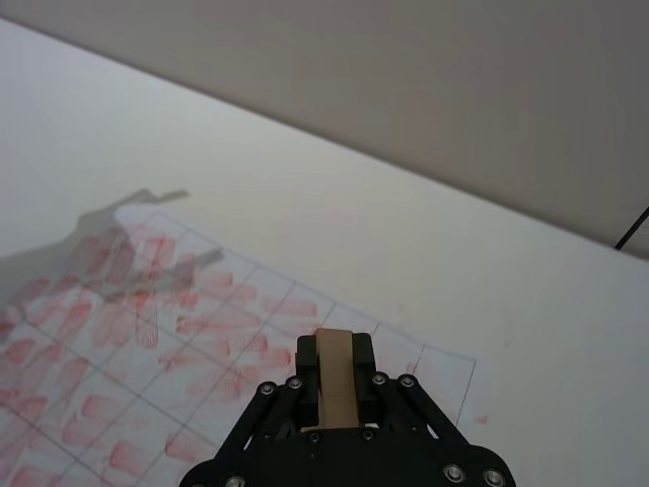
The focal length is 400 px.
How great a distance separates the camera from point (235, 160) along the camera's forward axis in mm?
366

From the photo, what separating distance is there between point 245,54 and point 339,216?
0.233 metres

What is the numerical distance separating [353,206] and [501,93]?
0.163 metres

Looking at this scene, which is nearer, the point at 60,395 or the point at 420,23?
the point at 60,395

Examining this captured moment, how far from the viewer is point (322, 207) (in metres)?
0.335

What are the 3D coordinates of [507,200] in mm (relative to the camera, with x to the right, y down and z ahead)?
(178, -43, 390)

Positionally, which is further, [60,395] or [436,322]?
[436,322]

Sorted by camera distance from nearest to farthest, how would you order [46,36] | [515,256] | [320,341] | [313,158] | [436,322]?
[320,341], [436,322], [515,256], [313,158], [46,36]

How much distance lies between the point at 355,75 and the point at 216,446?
0.343 metres

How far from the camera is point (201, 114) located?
41.4 centimetres

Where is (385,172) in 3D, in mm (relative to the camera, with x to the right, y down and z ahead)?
(57, -68, 382)

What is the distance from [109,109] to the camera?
0.401 meters

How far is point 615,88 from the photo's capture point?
1.010 feet

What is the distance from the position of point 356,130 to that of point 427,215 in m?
0.136

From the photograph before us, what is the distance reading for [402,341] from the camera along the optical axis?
26.1 cm

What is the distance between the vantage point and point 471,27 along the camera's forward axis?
1.084ft

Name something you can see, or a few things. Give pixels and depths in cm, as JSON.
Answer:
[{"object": "wooden stamp", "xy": [334, 390], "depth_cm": 15.1}]

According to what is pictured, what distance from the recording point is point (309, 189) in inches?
13.77
